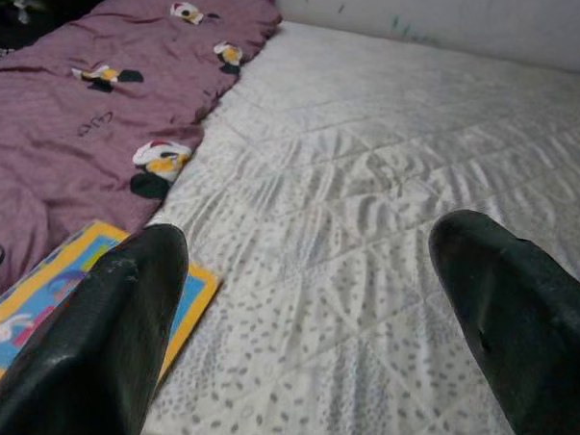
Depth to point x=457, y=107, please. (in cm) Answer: 91.8cm.
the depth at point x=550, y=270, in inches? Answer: 2.6in.
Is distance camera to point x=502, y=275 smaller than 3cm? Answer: No.
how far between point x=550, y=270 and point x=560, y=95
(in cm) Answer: 127.5cm.
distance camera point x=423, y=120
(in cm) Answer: 83.4cm.
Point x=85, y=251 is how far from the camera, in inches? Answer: 16.6in.
